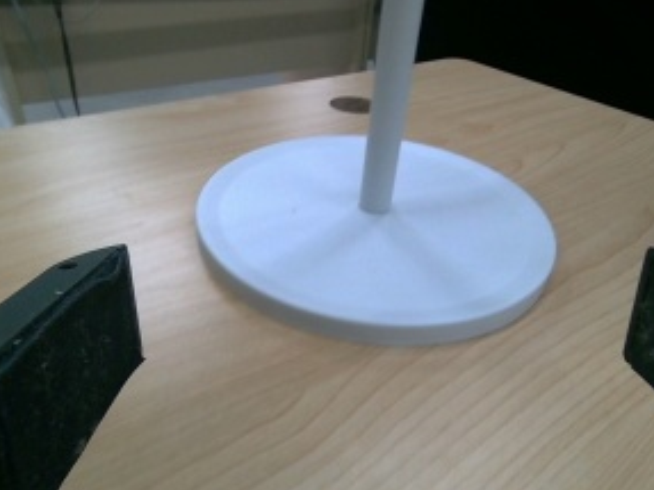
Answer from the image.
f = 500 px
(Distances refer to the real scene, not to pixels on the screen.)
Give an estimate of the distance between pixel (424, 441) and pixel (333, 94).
15.7 inches
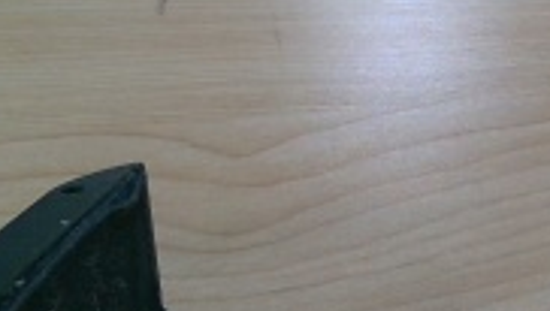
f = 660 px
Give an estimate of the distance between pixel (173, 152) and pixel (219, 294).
1.8 inches
